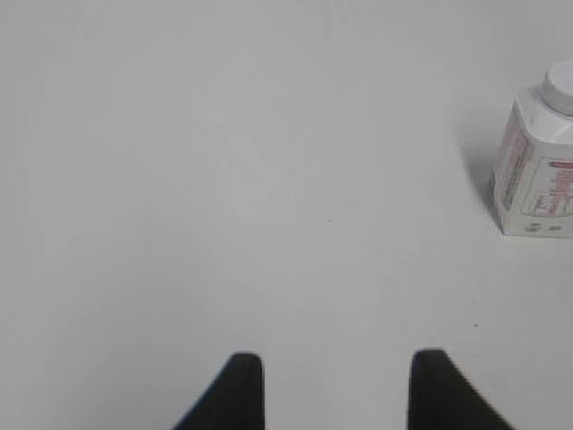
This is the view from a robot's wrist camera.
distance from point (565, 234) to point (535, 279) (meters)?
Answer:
Roughly 0.043 m in a straight line.
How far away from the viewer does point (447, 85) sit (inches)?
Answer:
20.1 in, roughly.
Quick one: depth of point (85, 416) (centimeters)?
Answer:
The depth is 32.7 cm.
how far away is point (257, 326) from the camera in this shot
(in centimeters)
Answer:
Roughly 35.9 cm from the viewpoint.
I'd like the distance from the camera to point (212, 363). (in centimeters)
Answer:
34.5 cm or so.
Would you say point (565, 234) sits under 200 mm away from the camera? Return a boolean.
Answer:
False
